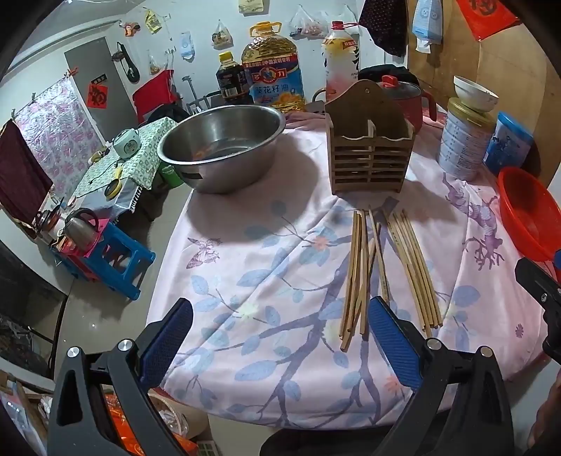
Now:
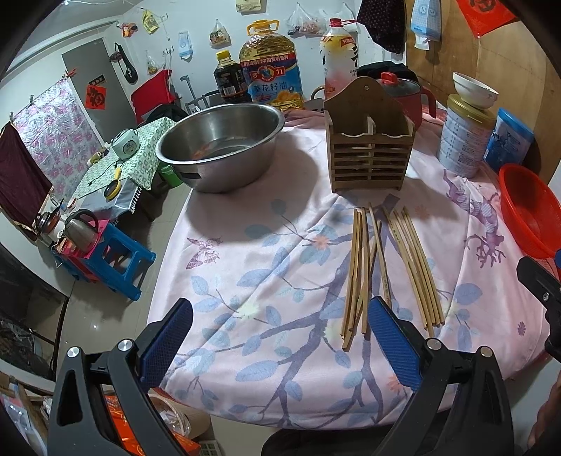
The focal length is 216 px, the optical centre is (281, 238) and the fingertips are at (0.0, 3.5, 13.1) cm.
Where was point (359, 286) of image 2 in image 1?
[358, 287]
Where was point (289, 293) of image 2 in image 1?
[289, 293]
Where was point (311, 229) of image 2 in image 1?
[311, 230]
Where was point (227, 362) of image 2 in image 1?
[226, 361]
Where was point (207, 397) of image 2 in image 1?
[205, 396]
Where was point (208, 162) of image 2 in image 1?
[209, 162]
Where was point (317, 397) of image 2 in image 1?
[315, 397]
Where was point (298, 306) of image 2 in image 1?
[297, 307]
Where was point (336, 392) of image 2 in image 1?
[335, 392]
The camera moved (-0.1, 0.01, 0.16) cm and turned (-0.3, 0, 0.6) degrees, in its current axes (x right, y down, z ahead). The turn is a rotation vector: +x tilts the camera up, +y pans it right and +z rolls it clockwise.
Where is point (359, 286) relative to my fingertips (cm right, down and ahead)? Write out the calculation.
In image 1: (358, 287)
Lens distortion: small
Corrected for the turn = (358, 287) rotated by (0.3, 0, -0.6) degrees = (358, 285)
Shift in x = 358 - 359 = -1 px, too small to triangulate
Depth by eye ≈ 27.8 cm
Right of the camera ≈ 10.7 cm
Down from the camera ≈ 6.5 cm
From the fingertips = (right, down, depth) - fingertips = (10.7, 6.5, 27.8) - (0.0, 3.5, 13.1) = (10.7, 3.0, 14.7) cm
Between the fingers? no
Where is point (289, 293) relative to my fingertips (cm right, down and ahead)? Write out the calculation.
In image 1: (289, 293)
Lens distortion: small
Corrected for the turn = (289, 293) rotated by (0.3, 0, -0.6) degrees = (290, 292)
Shift in x = 290 - 289 = 1 px, too small to triangulate
Depth by eye ≈ 29.0 cm
Right of the camera = (x - centre x) · depth / focal length = (289 - 281) · 29.0 / 216 = 1.1 cm
Down from the camera = (y - centre y) · depth / focal length = (293 - 238) · 29.0 / 216 = 7.4 cm
From the fingertips = (right, down, depth) - fingertips = (1.1, 7.4, 29.0) - (0.0, 3.5, 13.1) = (1.1, 3.9, 15.9) cm
Between the fingers? no
